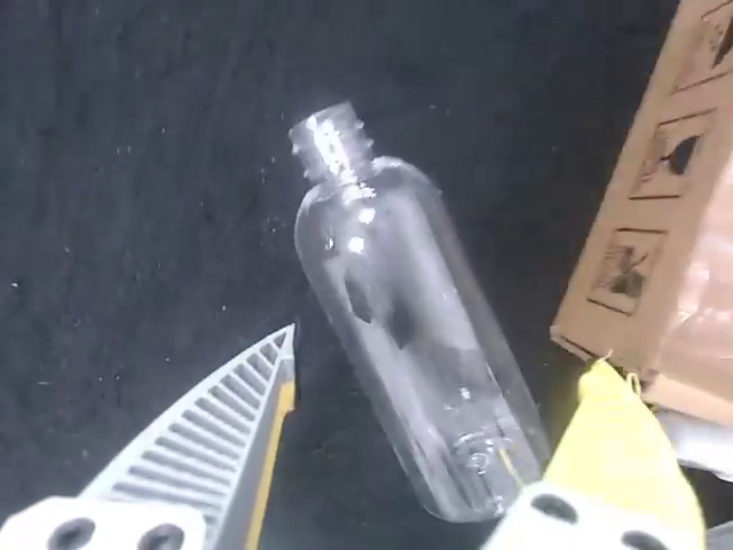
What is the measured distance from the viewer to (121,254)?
0.16 meters

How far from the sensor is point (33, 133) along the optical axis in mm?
157

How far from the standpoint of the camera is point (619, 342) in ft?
0.45

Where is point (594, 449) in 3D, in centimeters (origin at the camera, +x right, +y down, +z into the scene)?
(4.3, 3.2, 9.2)

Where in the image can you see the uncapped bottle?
(400, 344)

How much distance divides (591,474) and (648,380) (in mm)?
48

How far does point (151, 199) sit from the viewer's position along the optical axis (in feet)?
0.53

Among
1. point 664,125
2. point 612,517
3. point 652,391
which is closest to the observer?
point 612,517

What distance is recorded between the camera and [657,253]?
13.4 cm

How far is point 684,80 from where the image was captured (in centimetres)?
14.8

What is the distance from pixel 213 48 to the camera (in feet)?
0.52

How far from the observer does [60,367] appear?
0.16m

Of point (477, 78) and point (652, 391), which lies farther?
point (477, 78)

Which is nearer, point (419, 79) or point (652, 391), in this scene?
point (652, 391)

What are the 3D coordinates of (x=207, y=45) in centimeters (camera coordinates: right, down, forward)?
(-4.4, -6.7, 15.8)

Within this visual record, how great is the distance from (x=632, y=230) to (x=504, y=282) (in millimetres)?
40

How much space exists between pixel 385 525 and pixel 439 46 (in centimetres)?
15.7

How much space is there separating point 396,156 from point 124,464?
116 millimetres
